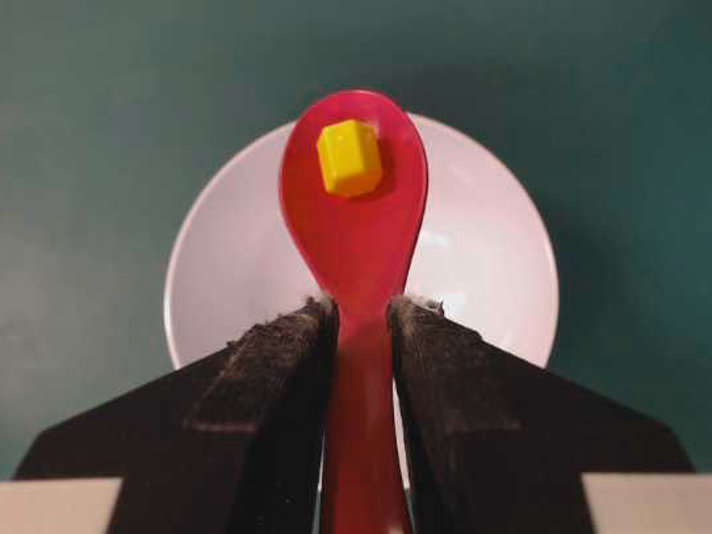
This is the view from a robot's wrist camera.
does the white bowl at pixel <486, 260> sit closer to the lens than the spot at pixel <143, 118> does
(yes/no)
yes
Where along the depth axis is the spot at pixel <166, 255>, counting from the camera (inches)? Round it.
Its depth is about 17 inches.
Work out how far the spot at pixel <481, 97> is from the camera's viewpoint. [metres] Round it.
It's 0.43 metres away.
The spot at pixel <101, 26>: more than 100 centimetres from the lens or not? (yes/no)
no
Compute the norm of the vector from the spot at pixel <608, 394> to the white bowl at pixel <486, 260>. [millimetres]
roughly 82 millimetres
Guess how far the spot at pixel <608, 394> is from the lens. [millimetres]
Maybe 380 millimetres.
